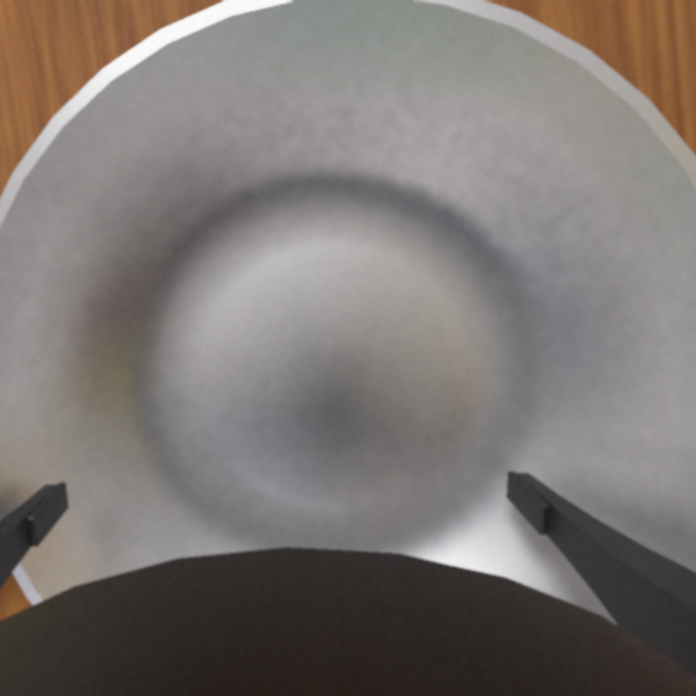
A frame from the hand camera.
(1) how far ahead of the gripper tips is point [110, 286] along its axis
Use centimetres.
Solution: It's 2.6 cm.
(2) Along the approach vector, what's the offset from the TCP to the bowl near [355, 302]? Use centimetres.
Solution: Roughly 2.8 cm.
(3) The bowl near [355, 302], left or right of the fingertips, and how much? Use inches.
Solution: About 0.8 in to the right.
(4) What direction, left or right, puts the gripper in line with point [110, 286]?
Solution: Left!
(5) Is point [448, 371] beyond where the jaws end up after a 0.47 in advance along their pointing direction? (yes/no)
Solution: Yes.
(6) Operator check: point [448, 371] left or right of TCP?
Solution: For point [448, 371], it's right.
